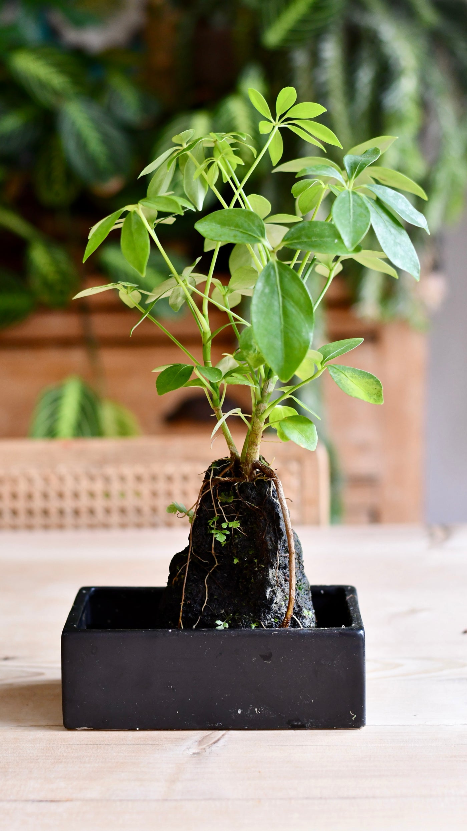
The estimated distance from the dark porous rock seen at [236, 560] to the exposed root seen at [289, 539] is 3.7 cm.
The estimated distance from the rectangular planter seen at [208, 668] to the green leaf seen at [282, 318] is 23.7 cm.
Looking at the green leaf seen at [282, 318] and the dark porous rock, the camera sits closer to the green leaf.
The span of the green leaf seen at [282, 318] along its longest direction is 6.6 cm.
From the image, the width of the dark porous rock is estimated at 8.4 cm.
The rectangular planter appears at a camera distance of 71.0 cm.
